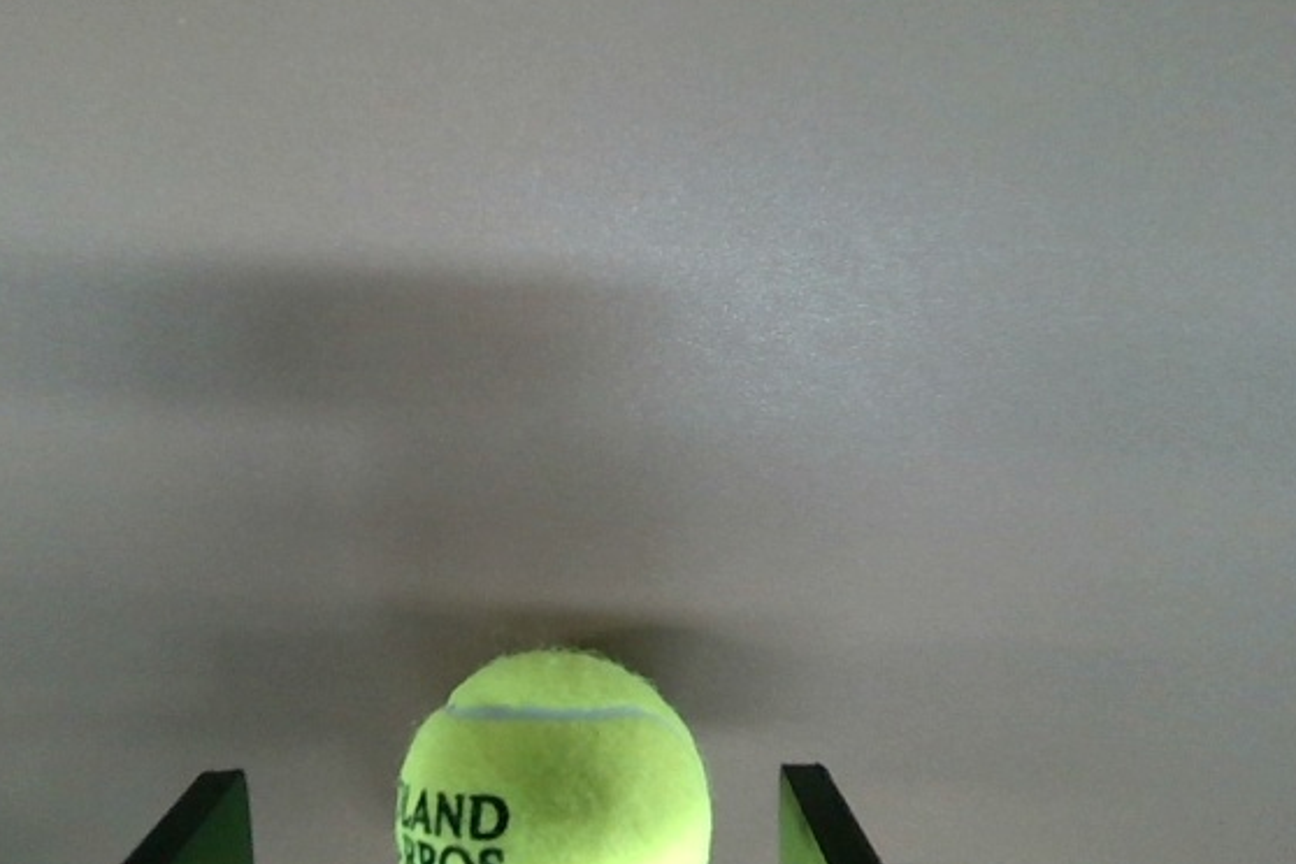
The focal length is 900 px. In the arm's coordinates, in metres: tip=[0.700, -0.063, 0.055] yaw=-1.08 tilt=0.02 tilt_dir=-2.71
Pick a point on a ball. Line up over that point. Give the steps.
Ball: at (556, 821)
Spot straight below the gripper: (514, 783)
Gap right in the picture ≈ 0.007 m
Gap up in the picture ≈ -0.006 m
Picture right, in the arm's axes = (cos(yaw), sin(yaw)) = (cos(-1.08), sin(-1.08)) = (0.471, -0.882)
Picture up, in the arm's axes = (-sin(yaw), cos(yaw)) = (0.882, 0.471)
Move = gap right × picture right + gap up × picture up = 0.007 × (0.471, -0.882) + (-0.006) × (0.882, 0.471) = (-0.002, -0.009) m
Goal = tip + move = (0.700, -0.063) + (-0.002, -0.009) = (0.698, -0.072) m
Distance to move = √((-0.002)² + (-0.009)²) = 0.009 m
Already lined up (within 0.02 m)? 0.009 < 0.02, so yes
